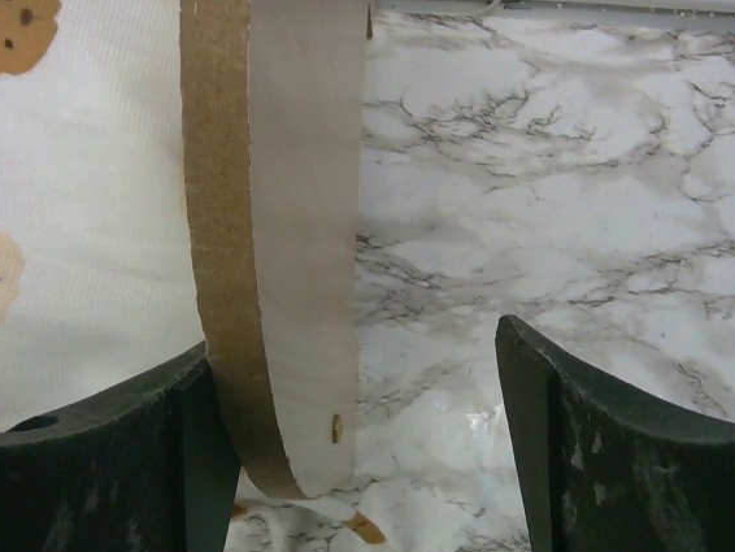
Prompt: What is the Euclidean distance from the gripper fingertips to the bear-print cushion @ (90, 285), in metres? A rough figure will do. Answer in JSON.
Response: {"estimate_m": 0.09}

